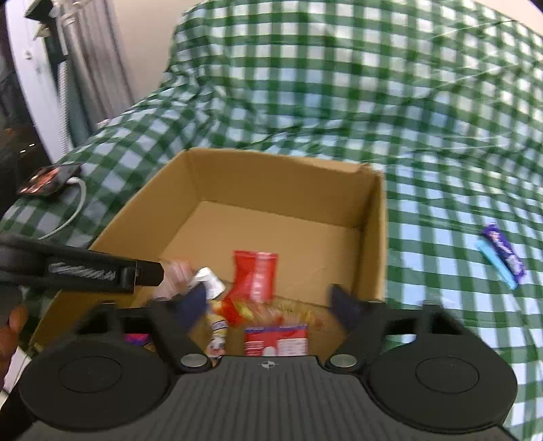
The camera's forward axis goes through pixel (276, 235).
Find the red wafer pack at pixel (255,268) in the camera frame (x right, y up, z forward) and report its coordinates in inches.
[-0.6, -1.9, 11.7]
